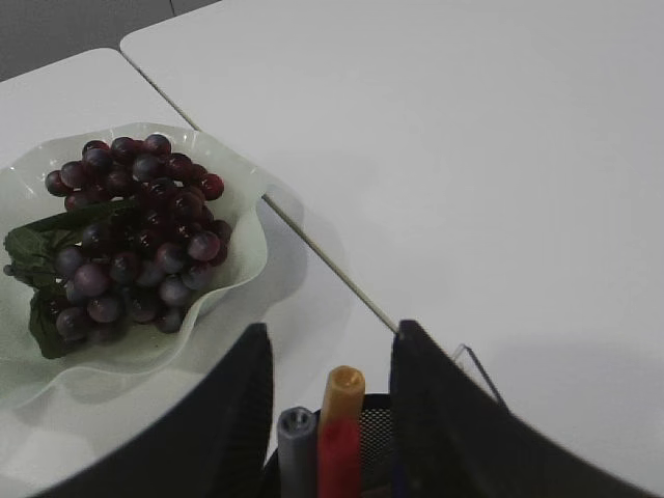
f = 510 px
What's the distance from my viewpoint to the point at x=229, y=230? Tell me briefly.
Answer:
Roughly 33.9 cm.
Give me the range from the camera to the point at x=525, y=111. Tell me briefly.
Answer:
46.1 cm from the camera.
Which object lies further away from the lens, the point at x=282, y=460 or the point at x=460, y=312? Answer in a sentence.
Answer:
The farther one is the point at x=460, y=312.
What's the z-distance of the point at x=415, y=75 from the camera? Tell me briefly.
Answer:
51.8 cm, roughly.
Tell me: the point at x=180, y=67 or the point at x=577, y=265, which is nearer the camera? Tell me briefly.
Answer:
The point at x=577, y=265.
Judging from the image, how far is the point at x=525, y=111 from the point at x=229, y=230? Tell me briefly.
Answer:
Close to 29.1 cm.
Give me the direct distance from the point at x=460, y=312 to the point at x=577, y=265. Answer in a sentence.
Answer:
It comes to 8.8 cm.
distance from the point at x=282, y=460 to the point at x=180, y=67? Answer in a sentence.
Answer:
It comes to 50.4 cm.
